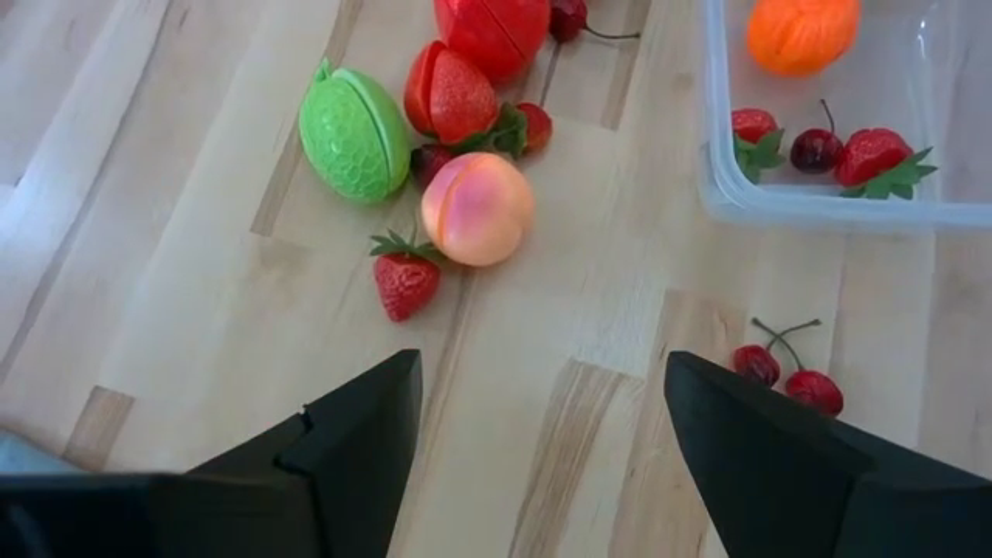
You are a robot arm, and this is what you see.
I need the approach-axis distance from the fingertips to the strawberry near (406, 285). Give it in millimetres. About 130 mm.
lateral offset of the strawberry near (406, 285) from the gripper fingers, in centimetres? Something like 6 cm to the left.
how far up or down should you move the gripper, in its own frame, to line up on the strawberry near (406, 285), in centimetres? Go 3 cm down.
